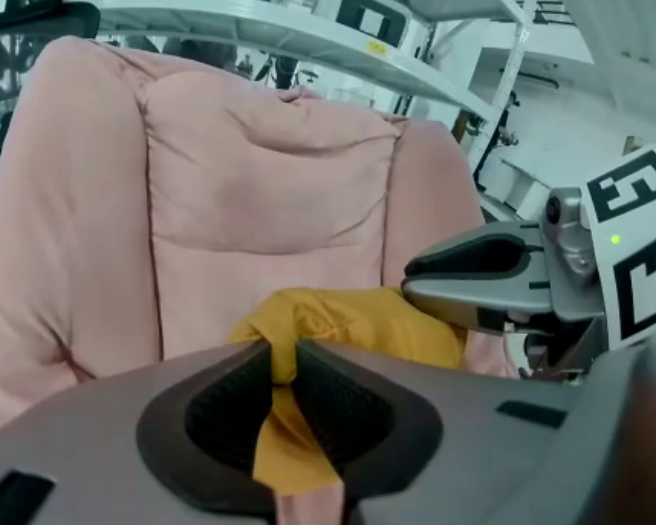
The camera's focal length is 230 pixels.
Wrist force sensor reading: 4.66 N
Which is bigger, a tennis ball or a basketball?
A basketball is bigger than a tennis ball.

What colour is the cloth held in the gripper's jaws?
Mustard yellow

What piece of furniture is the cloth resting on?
A padded armchair

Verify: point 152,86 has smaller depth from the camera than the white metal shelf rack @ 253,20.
yes

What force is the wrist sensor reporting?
4.66 N

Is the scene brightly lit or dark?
Brightly lit

